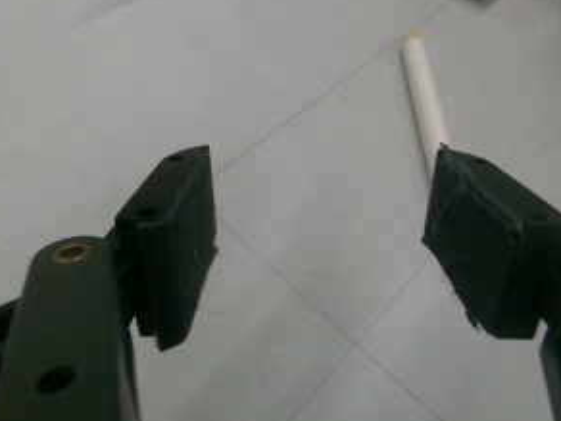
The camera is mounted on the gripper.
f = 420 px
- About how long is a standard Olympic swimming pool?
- 50 metres
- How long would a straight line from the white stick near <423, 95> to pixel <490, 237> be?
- A straight line from the white stick near <423, 95> to pixel <490, 237> would be 144 millimetres long.
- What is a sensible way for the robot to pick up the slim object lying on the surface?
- Line the jaws up across its narrow width and close them gently near its middle so it doesn't roll or tip.
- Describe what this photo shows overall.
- A dark gripper is open above a pale grey surface crossed by thin straight lines. A slim white stick with a tan tip lies towards the upper right, partly hidden by the gripper.
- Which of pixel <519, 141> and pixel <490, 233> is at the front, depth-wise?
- Between pixel <519, 141> and pixel <490, 233>, the one that comes first in depth is pixel <490, 233>.
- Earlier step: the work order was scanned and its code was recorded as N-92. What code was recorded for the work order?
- N-92
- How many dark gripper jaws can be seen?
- There are two dark gripper jaws in view.
